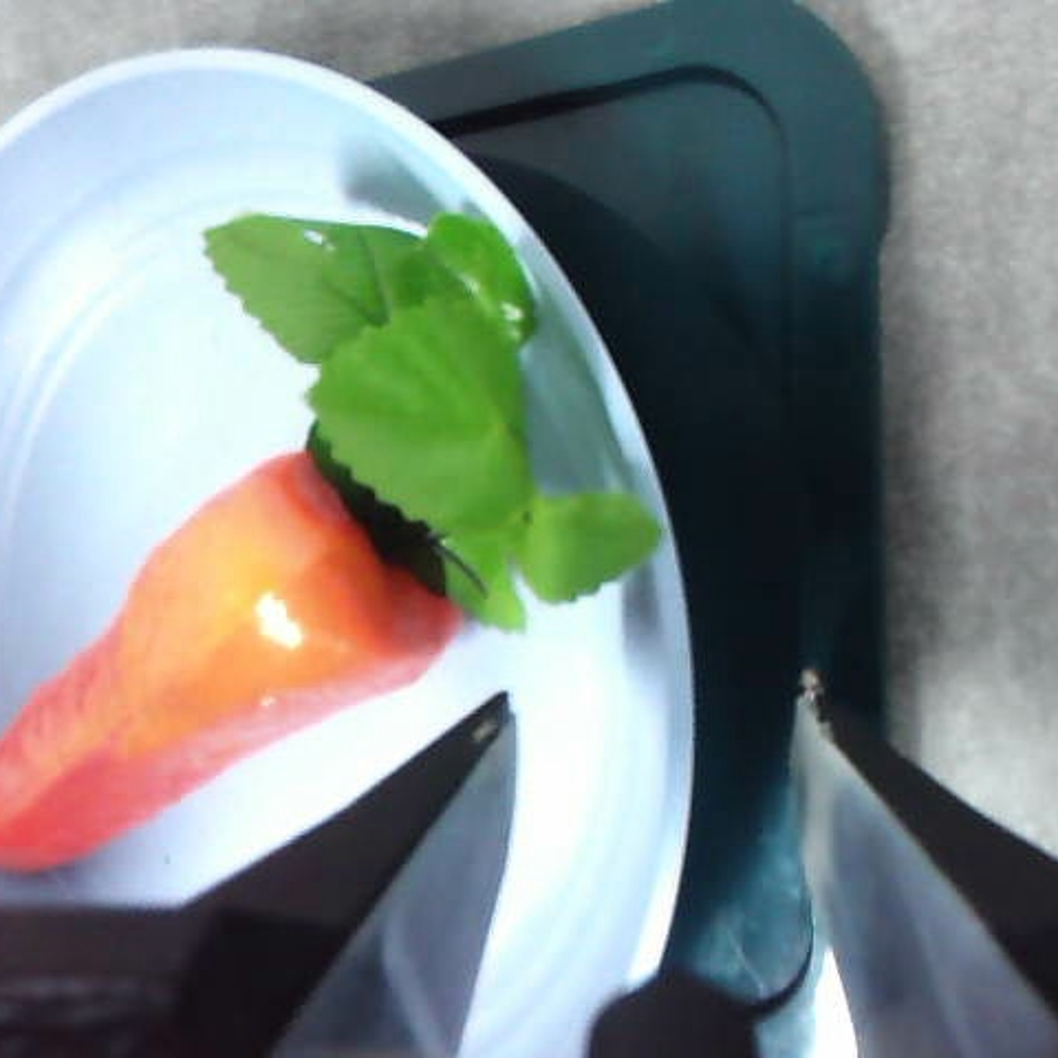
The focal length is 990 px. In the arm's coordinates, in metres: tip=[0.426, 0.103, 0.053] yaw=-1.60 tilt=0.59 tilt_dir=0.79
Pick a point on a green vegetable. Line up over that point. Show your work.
Green vegetable: at (415, 325)
Going straight down, the gripper lands at: (675, 760)
Gap right in the image ≈ -0.019 m
Gap up in the image ≈ 0.051 m
Image right, in the arm's axes = (cos(yaw), sin(yaw)) = (cos(-1.60), sin(-1.60)) = (-0.029, -1.000)
Image up, in the arm's axes = (-sin(yaw), cos(yaw)) = (1.000, -0.029)
Move = gap right × image right + gap up × image up = -0.019 × (-0.029, -1.000) + 0.051 × (1.000, -0.029) = (0.052, 0.018) m
New position = tip + move = (0.426, 0.103) + (0.052, 0.018) = (0.478, 0.121) m
Distance to move = √(0.052² + 0.018²) = 0.055 m
Lined up already (within 0.02 m)? 0.055 ≥ 0.02, so no
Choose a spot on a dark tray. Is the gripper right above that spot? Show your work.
Dark tray: at (686, 144)
Going straight down, the gripper lands at: (675, 760)
Gap right in the image ≈ -0.008 m
Gap up in the image ≈ 0.087 m
Image right, in the arm's axes = (cos(yaw), sin(yaw)) = (cos(-1.60), sin(-1.60)) = (-0.029, -1.000)
Image up, in the arm's axes = (-sin(yaw), cos(yaw)) = (1.000, -0.029)
Move = gap right × image right + gap up × image up = -0.008 × (-0.029, -1.000) + 0.087 × (1.000, -0.029) = (0.087, 0.005) m
New position = tip + move = (0.426, 0.103) + (0.087, 0.005) = (0.513, 0.108) m
Distance to move = √(0.087² + 0.005²) = 0.087 m
Lined up (within 0.02 m)? 0.087 ≥ 0.02, so no
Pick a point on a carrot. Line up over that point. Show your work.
Carrot: at (265, 618)
Going straight down, the gripper lands at: (675, 760)
Gap right in the image ≈ -0.051 m
Gap up in the image ≈ 0.018 m
Image right, in the arm's axes = (cos(yaw), sin(yaw)) = (cos(-1.60), sin(-1.60)) = (-0.029, -1.000)
Image up, in the arm's axes = (-sin(yaw), cos(yaw)) = (1.000, -0.029)
Move = gap right × image right + gap up × image up = -0.051 × (-0.029, -1.000) + 0.018 × (1.000, -0.029) = (0.019, 0.050) m
New position = tip + move = (0.426, 0.103) + (0.019, 0.050) = (0.445, 0.153) m
Distance to move = √(0.019² + 0.050²) = 0.053 m
Lined up already (within 0.02 m)? 0.053 ≥ 0.02, so no
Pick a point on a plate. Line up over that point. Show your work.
Plate: at (106, 386)
Going straight down, the gripper lands at: (675, 760)
Gap right in the image ≈ -0.131 m
Gap up in the image ≈ 0.057 m
Image right, in the arm's axes = (cos(yaw), sin(yaw)) = (cos(-1.60), sin(-1.60)) = (-0.029, -1.000)
Image up, in the arm's axes = (-sin(yaw), cos(yaw)) = (1.000, -0.029)
Move = gap right × image right + gap up × image up = -0.131 × (-0.029, -1.000) + 0.057 × (1.000, -0.029) = (0.061, 0.129) m
New position = tip + move = (0.426, 0.103) + (0.061, 0.129) = (0.487, 0.232) m
Distance to move = √(0.061² + 0.129²) = 0.143 m
Lined up already (within 0.02 m)? 0.143 ≥ 0.02, so no
